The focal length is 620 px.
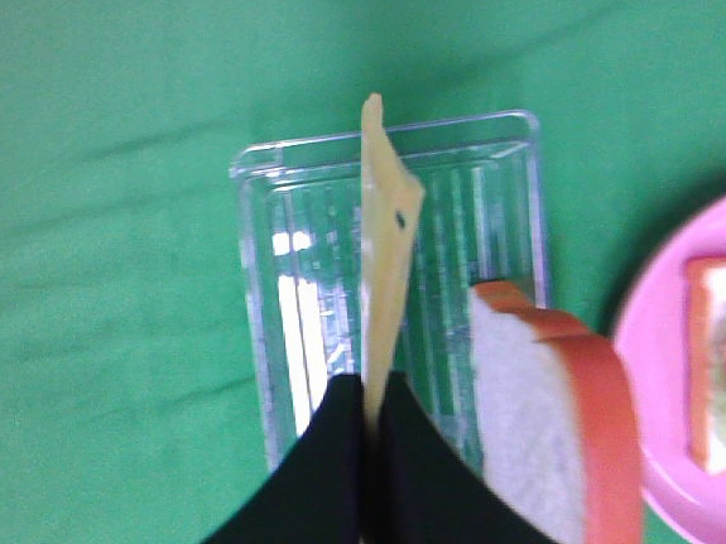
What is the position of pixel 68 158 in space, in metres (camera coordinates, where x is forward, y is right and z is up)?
(0.315, -0.148, 0.057)

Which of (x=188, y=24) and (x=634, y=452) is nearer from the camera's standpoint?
(x=634, y=452)

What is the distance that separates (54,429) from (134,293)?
85mm

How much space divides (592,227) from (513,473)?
13.5 cm

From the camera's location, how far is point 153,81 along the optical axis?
0.310m

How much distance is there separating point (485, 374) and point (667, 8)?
20.3 centimetres

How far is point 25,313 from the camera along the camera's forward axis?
32.6cm

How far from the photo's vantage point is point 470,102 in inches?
12.39

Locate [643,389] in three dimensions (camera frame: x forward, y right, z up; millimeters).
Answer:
(334, 148, -62)

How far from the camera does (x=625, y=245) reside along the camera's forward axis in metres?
0.327

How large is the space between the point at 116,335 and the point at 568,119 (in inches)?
10.18

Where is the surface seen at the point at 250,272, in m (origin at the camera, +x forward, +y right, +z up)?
(0.325, -0.059, 0.000)

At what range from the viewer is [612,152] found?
32.0 centimetres

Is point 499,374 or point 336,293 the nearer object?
point 499,374

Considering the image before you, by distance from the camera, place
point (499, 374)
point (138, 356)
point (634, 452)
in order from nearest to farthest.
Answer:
1. point (634, 452)
2. point (499, 374)
3. point (138, 356)

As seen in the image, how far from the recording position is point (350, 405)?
10.2 centimetres

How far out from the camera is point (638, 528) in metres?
0.200

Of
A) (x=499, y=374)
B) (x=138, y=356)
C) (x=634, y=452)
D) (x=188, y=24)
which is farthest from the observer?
(x=138, y=356)

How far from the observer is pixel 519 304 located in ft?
0.925

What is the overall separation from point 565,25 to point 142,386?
0.937 feet

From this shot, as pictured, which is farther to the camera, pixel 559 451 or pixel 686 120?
pixel 686 120

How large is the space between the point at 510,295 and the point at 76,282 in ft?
0.722

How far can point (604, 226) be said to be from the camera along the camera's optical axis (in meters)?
0.325
